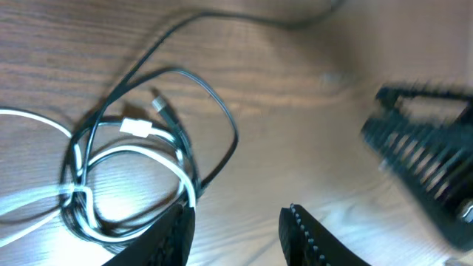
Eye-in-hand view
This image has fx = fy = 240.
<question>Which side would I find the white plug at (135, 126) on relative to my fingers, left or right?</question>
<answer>left</answer>
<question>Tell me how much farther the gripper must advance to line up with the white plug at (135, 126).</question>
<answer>5.3 inches</answer>
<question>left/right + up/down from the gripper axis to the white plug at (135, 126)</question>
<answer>left: 3.8 inches, down: 0.9 inches</answer>
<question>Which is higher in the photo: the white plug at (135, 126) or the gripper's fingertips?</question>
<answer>the white plug at (135, 126)</answer>
